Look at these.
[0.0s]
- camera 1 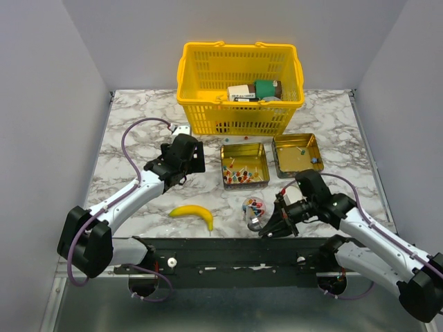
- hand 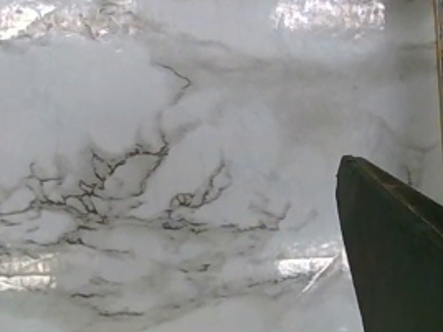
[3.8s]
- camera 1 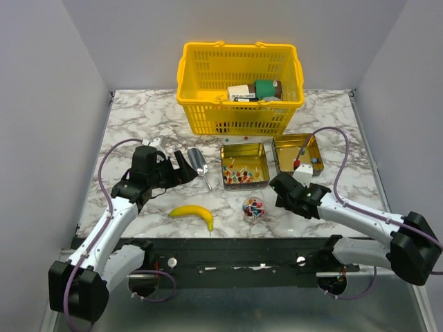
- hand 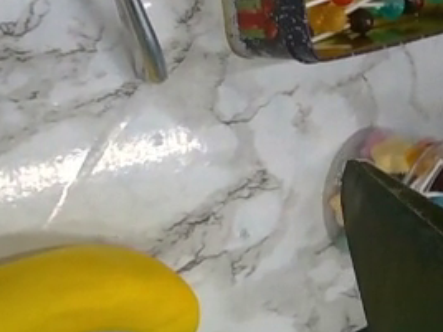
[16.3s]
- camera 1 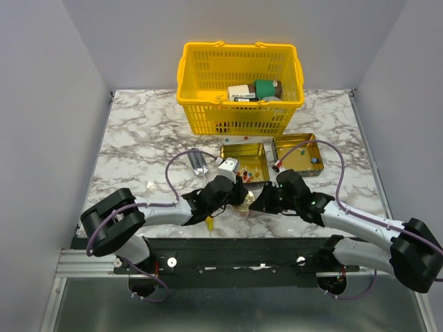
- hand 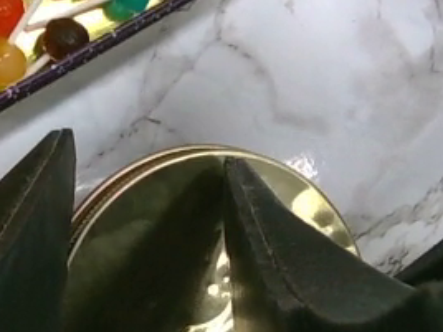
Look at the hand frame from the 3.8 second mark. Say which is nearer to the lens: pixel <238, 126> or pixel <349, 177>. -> Pixel <349, 177>.
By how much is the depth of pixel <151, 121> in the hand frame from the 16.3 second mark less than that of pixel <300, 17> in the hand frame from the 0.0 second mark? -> 41 mm.
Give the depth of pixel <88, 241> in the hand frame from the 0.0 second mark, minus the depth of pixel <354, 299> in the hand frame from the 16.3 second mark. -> 188 mm.
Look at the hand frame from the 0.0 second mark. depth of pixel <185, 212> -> 265 mm.
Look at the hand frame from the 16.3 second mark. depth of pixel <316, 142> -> 247 mm.
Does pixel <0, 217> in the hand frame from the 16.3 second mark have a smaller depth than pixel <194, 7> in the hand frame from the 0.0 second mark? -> Yes.
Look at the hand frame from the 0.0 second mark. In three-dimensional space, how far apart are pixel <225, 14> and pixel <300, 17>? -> 30 mm.
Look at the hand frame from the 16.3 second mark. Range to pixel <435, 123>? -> 274 mm.
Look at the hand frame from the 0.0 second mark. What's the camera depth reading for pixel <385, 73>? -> 267 mm.
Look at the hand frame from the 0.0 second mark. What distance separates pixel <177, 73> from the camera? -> 256 mm.
